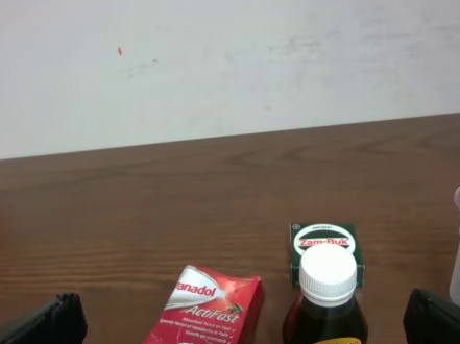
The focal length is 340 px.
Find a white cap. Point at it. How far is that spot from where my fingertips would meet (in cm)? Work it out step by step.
Where the fingertips would meet: pixel (233, 308), depth ≈ 9.5 cm
White cap: pixel (328, 271), depth ≈ 17.7 cm
Forward = object depth − fingertip depth = 17.7 − 9.5 = 8.2 cm
Right of the fingertips ≈ 4.9 cm
Down from the fingertips ≈ 1.0 cm
Straight-line distance = √(forward² + right² + down²) = √(8.2² + 4.9² + 1.0²) = 9.6 cm
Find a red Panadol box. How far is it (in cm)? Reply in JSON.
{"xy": [197, 343], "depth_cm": 23.5}
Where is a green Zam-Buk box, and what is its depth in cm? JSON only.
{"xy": [309, 235], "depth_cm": 32.8}
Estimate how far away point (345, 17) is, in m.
0.509
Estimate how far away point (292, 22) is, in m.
0.514
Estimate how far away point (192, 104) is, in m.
0.587
